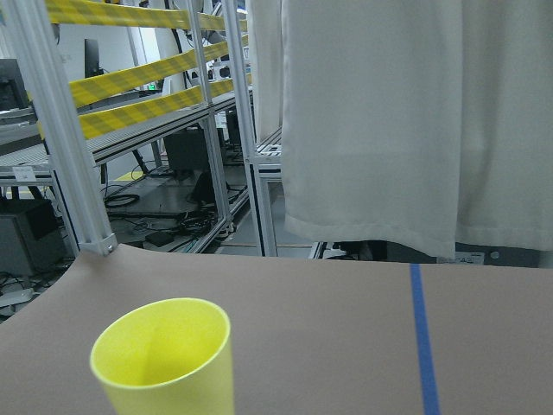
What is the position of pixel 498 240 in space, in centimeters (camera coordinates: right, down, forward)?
(36.9, 5.3, 66.8)

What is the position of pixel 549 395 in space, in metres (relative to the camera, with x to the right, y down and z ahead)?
(0.212, 0.144, 0.308)

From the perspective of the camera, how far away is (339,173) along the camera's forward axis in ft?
2.31

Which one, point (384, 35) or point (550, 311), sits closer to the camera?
point (550, 311)

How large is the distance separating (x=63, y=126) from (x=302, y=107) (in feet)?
1.20

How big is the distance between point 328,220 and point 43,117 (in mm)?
482

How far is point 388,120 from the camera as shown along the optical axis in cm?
65.2

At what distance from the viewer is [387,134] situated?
2.161 feet

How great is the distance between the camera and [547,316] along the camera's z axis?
1.256 feet

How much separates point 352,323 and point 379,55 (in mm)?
421

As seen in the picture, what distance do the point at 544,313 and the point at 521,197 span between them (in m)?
0.30

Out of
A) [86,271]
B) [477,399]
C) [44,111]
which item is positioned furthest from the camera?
[86,271]

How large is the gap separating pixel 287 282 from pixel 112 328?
0.863 feet

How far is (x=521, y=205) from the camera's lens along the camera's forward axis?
63.9cm

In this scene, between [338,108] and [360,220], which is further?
[360,220]

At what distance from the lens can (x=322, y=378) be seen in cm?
35.3

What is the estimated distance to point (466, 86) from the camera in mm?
612

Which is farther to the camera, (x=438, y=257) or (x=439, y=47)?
(x=438, y=257)

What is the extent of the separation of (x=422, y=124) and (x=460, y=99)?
0.210 ft

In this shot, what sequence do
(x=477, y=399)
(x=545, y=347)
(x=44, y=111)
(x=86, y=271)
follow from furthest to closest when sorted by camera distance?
1. (x=86, y=271)
2. (x=44, y=111)
3. (x=545, y=347)
4. (x=477, y=399)

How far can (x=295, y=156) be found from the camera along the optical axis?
28.10 inches

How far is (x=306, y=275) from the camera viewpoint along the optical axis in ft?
1.70

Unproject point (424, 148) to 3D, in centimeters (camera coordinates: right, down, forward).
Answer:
(23.7, -9.7, 64.0)
